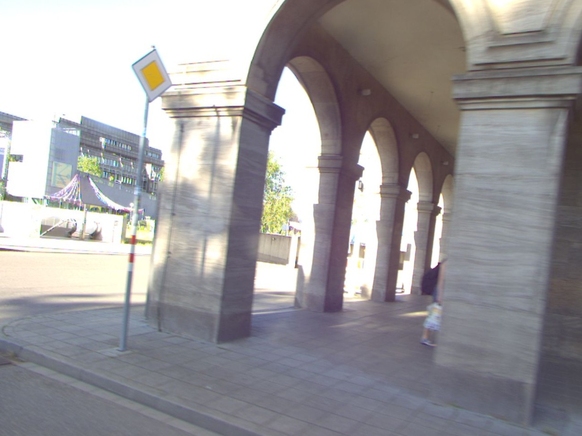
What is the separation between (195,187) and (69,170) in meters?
75.2

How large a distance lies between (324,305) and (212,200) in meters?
4.20

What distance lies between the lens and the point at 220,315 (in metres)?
5.93

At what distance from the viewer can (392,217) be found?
12697 mm

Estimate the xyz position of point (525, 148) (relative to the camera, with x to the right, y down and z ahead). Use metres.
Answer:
(2.15, -0.61, 4.33)

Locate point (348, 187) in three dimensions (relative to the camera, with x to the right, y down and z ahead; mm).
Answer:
(1206, -594, 9989)

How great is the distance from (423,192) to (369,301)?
16.4 ft

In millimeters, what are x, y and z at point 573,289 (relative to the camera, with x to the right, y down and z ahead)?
(4247, 1030, 6920)

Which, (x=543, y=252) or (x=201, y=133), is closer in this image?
(x=543, y=252)

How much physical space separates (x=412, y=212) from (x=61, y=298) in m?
11.1

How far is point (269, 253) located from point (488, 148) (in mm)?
23123

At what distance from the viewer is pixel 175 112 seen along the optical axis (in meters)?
6.54

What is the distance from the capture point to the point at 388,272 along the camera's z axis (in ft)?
41.4

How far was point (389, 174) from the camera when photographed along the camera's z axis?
12.8 metres

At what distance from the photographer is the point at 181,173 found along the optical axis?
6461 mm

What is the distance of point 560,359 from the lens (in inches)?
271

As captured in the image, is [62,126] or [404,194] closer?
[404,194]

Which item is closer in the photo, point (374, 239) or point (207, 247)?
point (207, 247)

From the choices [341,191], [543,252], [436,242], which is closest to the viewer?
[543,252]

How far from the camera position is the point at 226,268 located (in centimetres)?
597

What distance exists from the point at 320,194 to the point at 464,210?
535cm

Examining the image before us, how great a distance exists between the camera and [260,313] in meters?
8.73

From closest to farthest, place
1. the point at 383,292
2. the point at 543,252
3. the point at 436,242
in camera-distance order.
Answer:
the point at 543,252
the point at 383,292
the point at 436,242
